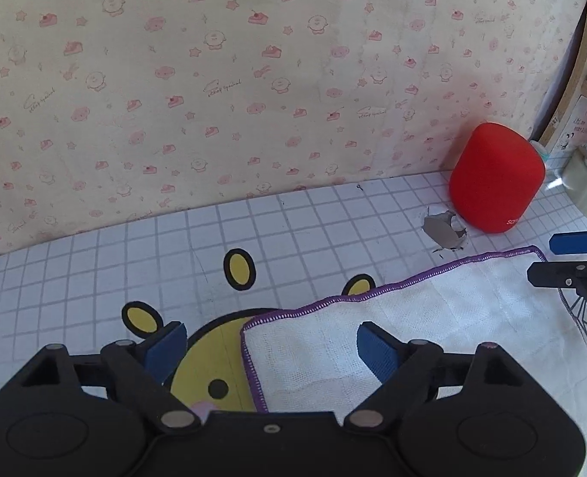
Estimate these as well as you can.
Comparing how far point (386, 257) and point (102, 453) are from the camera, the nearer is point (102, 453).
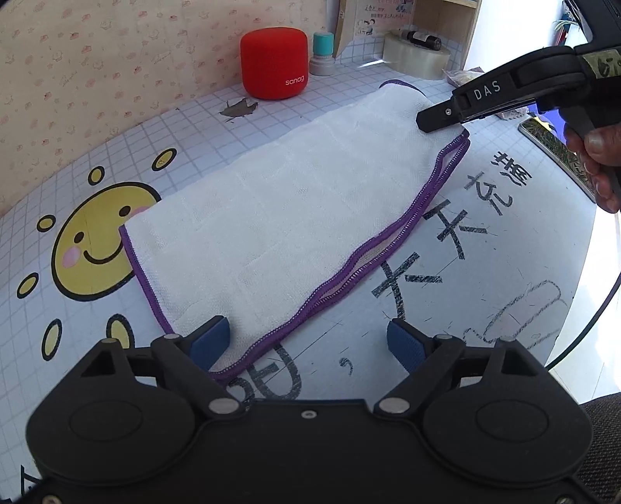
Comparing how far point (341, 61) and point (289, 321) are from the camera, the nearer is point (289, 321).
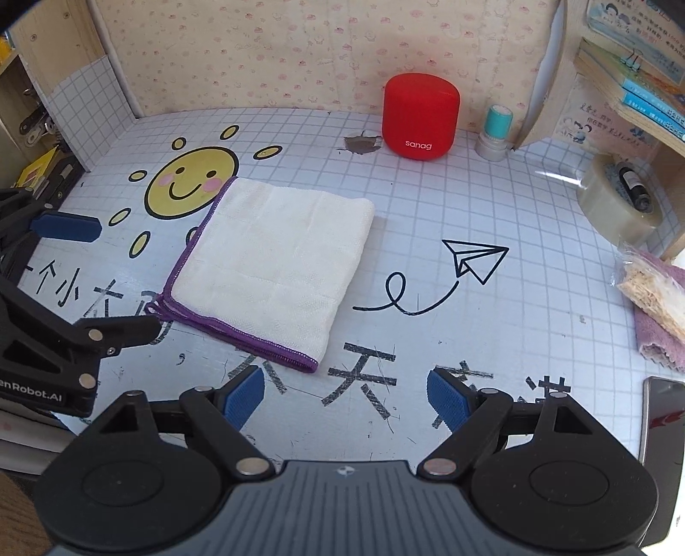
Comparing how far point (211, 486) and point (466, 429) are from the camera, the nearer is point (211, 486).
